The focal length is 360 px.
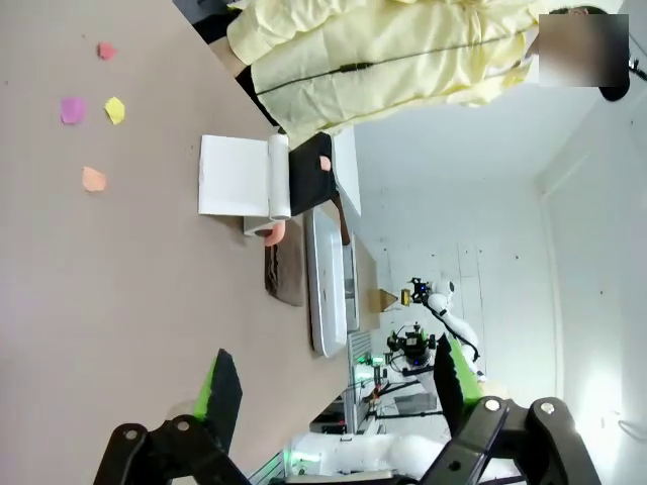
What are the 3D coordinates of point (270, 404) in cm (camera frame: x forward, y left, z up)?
(54.8, 9.7, -23.0)

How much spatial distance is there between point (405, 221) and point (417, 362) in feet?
10.567

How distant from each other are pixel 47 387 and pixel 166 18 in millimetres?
400

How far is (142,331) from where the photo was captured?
0.960ft

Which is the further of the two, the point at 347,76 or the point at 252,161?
the point at 347,76

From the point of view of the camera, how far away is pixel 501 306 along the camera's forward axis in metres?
3.774

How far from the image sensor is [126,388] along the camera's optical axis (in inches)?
10.27

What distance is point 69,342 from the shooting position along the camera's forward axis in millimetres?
210

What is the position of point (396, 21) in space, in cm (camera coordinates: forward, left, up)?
(59.0, -12.7, 46.0)

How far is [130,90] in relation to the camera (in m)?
0.288

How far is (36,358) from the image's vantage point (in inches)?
7.05

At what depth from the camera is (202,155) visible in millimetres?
416

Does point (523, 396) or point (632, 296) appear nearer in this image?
point (632, 296)

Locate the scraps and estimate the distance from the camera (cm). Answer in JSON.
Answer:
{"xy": [94, 179], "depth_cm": 24.8}

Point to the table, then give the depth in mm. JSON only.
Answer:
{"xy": [102, 304], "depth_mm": 249}

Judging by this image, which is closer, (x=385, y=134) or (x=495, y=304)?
(x=385, y=134)

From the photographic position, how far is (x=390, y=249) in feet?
13.715

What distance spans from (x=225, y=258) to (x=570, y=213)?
12.110ft

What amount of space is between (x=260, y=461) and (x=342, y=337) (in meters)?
0.604
